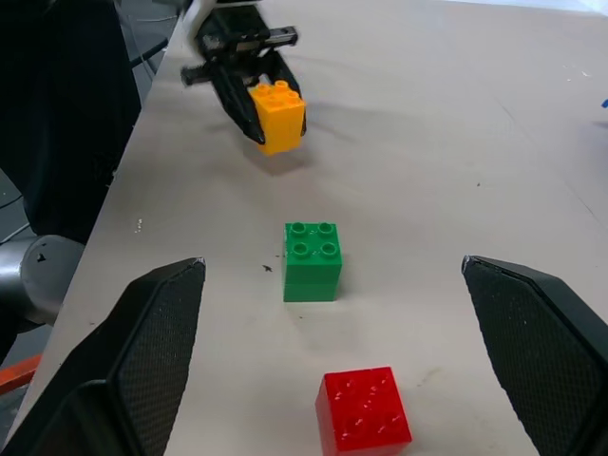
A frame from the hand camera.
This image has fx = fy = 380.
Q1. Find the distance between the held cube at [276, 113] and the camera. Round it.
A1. 27 centimeters

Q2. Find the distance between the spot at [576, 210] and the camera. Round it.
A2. 29 centimeters

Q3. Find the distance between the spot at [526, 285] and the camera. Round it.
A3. 8 centimeters

